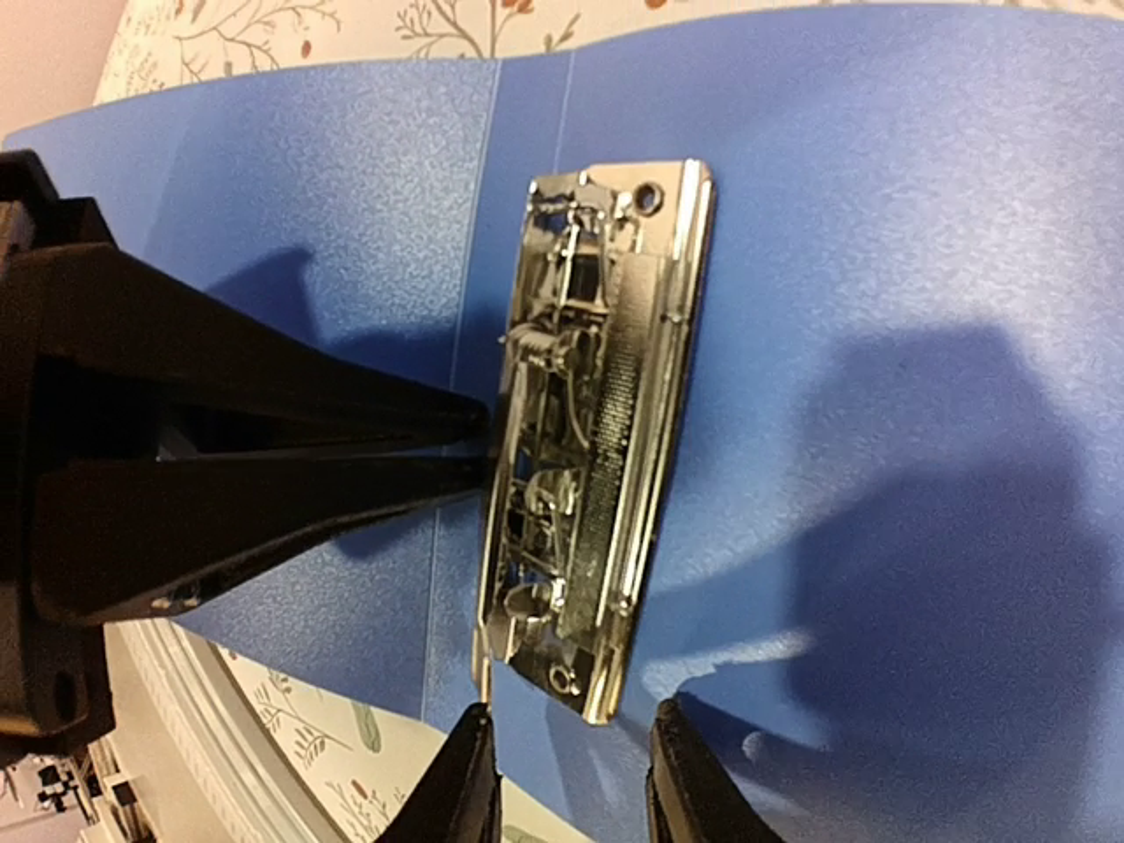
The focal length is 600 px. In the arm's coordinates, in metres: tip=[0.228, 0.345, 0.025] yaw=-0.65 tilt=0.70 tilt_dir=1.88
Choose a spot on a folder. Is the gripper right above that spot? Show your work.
Folder: pixel (843, 211)
Going straight down, the gripper lands at: (604, 701)
Offset right in the image ≈ 0.040 m
Offset up in the image ≈ 0.082 m
Image right, in the arm's axes = (cos(yaw), sin(yaw)) = (cos(-0.65), sin(-0.65)) = (0.796, -0.605)
Image up, in the arm's axes = (-sin(yaw), cos(yaw)) = (0.605, 0.796)
Move = offset right * image right + offset up * image up = 0.040 * (0.796, -0.605) + 0.082 * (0.605, 0.796) = (0.081, 0.041) m
New position = tip + move = (0.228, 0.345) + (0.081, 0.041) = (0.309, 0.386) m
Length of the move = sqrt(0.081^2 + 0.041^2) = 0.091 m
Lined up (within 0.02 m)? 0.091 >= 0.02, so no
